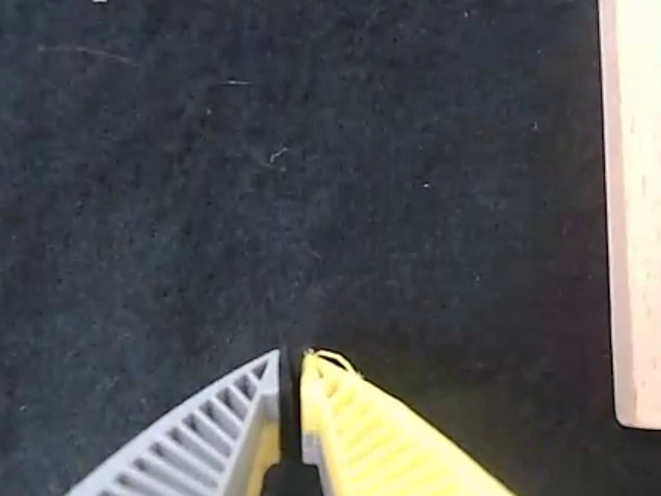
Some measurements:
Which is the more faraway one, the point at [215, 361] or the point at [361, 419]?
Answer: The point at [215, 361]
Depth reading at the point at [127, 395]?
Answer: 14.1cm
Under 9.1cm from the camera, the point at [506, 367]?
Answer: No
